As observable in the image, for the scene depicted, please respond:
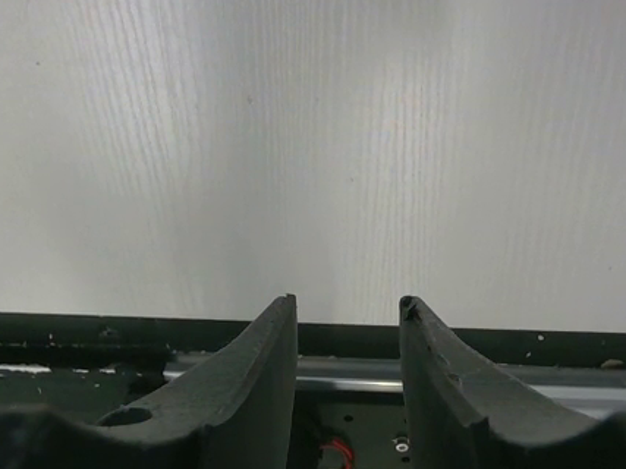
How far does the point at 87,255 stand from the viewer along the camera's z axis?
1.116 ft

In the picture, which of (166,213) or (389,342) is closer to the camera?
(166,213)

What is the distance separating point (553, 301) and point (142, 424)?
0.30 metres

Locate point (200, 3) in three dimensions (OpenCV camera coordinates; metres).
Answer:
(-0.050, -0.103, 0.258)

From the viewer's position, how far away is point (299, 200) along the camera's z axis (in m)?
0.30

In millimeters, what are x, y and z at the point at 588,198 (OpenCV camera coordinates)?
(143, -19, 286)

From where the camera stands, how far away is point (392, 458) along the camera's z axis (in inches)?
15.67

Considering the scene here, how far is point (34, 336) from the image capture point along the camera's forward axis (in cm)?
39.8

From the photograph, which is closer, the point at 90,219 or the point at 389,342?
the point at 90,219

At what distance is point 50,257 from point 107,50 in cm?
13.4

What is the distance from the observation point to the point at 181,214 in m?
0.32

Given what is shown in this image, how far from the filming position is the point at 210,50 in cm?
26.9

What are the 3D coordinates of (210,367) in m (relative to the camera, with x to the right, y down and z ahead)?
(-0.017, 0.022, 0.098)

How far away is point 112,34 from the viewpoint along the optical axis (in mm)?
270

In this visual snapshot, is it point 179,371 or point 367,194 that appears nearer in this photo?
point 367,194

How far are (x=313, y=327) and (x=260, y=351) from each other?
25.5cm

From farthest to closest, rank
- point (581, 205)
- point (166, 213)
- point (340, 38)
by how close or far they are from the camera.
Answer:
point (166, 213) > point (581, 205) > point (340, 38)

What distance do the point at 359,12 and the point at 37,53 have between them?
0.505 feet

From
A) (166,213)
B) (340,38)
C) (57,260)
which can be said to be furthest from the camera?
(57,260)

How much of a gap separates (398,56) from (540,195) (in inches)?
4.08

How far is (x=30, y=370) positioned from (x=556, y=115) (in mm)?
362

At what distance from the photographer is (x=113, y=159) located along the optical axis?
1.000 ft

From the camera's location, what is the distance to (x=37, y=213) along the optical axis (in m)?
0.33
